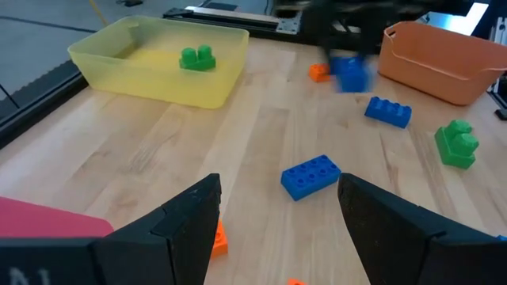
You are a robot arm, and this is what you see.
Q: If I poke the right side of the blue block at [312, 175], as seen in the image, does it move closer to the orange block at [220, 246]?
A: Yes
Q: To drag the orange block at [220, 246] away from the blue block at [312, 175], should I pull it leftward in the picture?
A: Yes
